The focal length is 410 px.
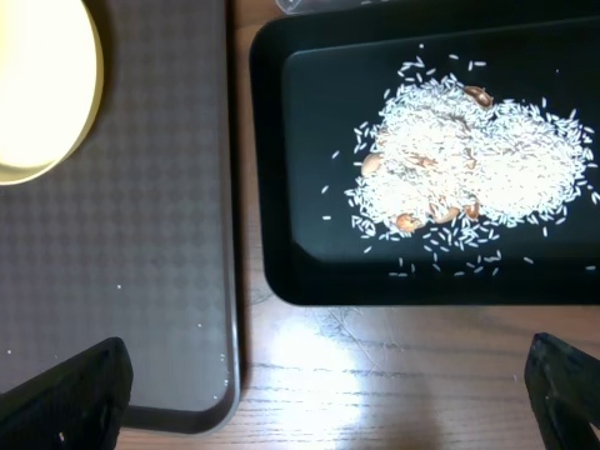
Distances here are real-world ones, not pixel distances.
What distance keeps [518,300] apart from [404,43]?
7.35 inches

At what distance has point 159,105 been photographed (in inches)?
12.56

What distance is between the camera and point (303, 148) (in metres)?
0.297

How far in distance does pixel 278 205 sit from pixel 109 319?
0.182 meters

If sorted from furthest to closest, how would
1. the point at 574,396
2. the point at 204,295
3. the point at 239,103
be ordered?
the point at 204,295 → the point at 239,103 → the point at 574,396

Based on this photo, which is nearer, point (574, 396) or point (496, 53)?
point (574, 396)

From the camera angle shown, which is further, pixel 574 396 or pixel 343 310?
pixel 343 310

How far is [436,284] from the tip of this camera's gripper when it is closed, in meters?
0.210

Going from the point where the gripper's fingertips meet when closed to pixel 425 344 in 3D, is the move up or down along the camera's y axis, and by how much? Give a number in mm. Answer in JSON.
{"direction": "down", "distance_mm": 54}

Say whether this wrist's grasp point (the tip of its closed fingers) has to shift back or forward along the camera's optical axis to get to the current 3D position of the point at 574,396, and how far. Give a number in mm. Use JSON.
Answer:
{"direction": "back", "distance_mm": 22}

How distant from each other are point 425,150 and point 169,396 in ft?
0.943

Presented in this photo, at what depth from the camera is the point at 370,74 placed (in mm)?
280

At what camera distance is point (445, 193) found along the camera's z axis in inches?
10.84

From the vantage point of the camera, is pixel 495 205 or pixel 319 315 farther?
pixel 319 315

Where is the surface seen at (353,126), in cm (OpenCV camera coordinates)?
(3.8, -7.0, 28.7)

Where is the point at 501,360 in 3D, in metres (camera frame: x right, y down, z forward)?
(0.146, 0.098, 0.285)

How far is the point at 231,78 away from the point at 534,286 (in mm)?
262

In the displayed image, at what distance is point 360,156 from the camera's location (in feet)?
0.944

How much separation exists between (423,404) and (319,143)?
0.211 metres

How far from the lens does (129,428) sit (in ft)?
1.158

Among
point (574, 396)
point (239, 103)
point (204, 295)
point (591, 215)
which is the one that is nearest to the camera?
point (574, 396)

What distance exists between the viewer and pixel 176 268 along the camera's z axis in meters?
0.332

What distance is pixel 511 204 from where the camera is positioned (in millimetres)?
267

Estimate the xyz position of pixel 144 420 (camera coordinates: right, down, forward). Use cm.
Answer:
(-13.2, 16.7, 35.2)

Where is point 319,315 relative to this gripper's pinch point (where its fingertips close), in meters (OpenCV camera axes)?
(0.011, 0.035, 0.218)

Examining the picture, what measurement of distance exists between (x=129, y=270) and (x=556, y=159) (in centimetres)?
33.1

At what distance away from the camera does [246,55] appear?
0.300m
